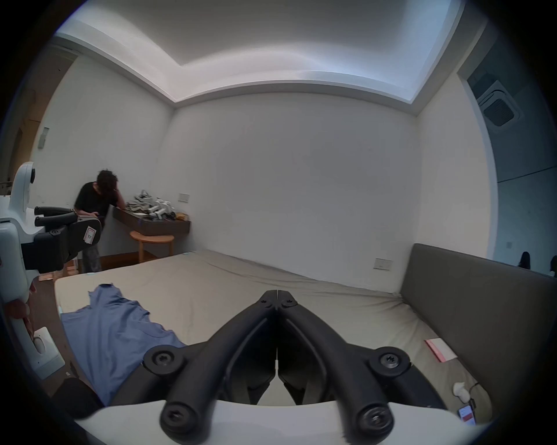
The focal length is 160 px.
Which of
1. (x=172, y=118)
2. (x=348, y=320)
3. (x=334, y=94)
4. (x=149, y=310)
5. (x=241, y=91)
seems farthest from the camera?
(x=172, y=118)

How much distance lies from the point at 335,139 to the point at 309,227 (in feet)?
2.815

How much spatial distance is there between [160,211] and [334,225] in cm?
166.3

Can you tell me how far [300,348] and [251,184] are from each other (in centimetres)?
155.6

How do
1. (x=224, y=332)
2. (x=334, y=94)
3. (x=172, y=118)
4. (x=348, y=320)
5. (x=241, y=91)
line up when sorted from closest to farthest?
(x=224, y=332) < (x=348, y=320) < (x=334, y=94) < (x=241, y=91) < (x=172, y=118)

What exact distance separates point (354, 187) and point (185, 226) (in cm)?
176.0

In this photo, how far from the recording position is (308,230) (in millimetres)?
1410

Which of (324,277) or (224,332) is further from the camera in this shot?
(324,277)

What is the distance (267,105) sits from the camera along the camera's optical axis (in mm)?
1499

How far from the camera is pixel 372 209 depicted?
4.196 ft

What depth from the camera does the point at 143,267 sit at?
33.22 inches

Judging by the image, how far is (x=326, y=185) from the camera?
4.503 feet

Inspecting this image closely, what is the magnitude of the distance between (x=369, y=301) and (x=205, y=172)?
1.989 metres

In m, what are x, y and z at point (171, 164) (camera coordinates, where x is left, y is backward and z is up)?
(1.441, -1.822, 0.785)

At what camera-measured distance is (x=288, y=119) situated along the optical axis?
144.6 cm

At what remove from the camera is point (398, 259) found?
1205mm

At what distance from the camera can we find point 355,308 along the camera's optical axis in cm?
92.1

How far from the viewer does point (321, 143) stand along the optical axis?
4.520 feet

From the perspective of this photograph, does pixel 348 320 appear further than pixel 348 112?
No

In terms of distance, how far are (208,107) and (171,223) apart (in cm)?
155.4

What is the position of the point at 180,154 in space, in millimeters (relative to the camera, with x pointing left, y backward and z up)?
(1285, -1783, 891)

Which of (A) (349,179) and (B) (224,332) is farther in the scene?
(A) (349,179)

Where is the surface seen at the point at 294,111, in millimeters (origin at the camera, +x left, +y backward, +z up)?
(-161, -1432, 1144)
